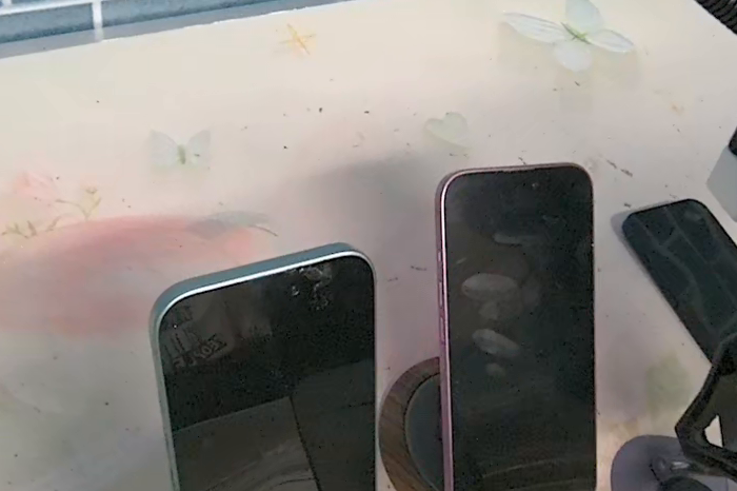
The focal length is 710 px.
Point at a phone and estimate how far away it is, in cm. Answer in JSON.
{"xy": [261, 332], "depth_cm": 21.1}
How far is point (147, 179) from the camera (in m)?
0.438
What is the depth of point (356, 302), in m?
0.223
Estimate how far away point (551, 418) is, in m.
0.308
